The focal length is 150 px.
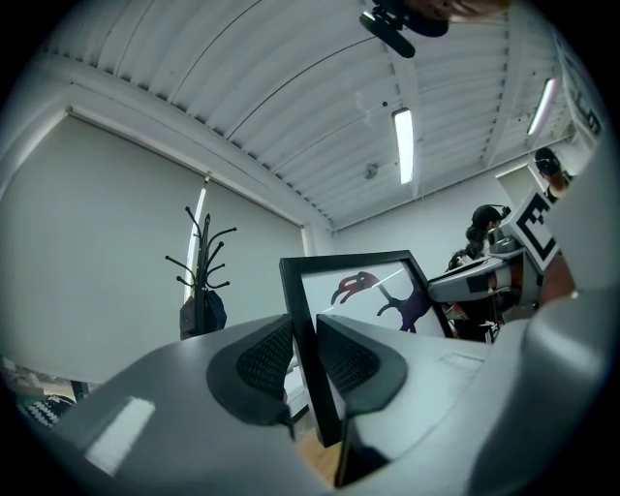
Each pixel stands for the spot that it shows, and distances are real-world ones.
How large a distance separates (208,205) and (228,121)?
887 mm

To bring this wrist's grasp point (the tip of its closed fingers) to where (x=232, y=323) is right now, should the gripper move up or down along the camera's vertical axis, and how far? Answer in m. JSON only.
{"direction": "down", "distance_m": 0.612}

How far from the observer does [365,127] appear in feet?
4.39

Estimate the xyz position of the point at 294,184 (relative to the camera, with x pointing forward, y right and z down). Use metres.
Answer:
(2.100, -0.174, -0.914)

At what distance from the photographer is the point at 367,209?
114.73 inches

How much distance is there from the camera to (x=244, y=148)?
1433mm

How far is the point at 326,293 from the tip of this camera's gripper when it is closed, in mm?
22

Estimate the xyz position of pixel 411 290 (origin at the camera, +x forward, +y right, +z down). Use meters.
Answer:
(0.149, 0.127, 0.054)

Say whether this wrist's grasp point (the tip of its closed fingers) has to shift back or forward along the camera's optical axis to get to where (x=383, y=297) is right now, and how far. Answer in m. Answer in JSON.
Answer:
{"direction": "forward", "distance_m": 0.027}

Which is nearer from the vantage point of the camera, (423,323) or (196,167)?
(423,323)

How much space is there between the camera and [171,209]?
0.93 metres

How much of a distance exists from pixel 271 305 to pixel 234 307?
449 mm

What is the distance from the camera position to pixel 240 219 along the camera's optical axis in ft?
5.08

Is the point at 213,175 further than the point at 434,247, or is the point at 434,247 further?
the point at 434,247

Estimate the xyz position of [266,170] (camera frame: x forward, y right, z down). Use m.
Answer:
(1.757, -0.505, -0.971)

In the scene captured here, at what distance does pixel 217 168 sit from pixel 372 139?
6.032ft

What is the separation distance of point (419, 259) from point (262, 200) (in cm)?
289.2

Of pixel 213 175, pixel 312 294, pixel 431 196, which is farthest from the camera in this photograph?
pixel 431 196

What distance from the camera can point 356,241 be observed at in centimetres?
309.4

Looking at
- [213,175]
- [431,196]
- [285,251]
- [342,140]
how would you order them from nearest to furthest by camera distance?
[213,175], [342,140], [285,251], [431,196]

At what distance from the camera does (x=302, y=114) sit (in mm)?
1177

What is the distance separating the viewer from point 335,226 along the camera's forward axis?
128.60 inches

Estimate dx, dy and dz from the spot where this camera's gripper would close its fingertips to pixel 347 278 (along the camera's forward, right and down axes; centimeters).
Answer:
(2.7, 3.3, -2.1)

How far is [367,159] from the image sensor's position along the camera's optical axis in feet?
5.85

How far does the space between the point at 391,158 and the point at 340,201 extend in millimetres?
1147

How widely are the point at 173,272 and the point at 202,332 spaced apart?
2.097 ft
